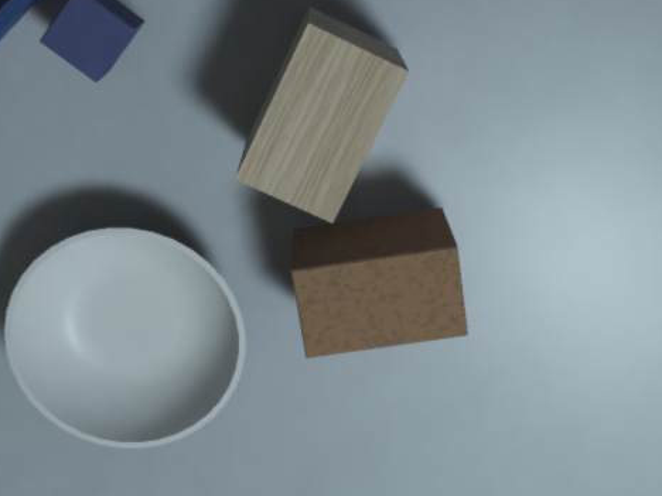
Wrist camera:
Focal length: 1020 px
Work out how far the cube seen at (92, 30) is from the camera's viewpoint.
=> I'd say 16.8in.
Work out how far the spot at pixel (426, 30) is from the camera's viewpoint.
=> I'd say 18.1in.
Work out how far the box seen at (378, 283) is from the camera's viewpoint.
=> I'd say 17.2in.
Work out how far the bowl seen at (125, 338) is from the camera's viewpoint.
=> I'd say 19.8in.
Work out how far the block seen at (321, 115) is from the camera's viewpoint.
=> I'd say 16.1in.
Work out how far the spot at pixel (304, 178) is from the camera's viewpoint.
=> I'd say 16.4in.
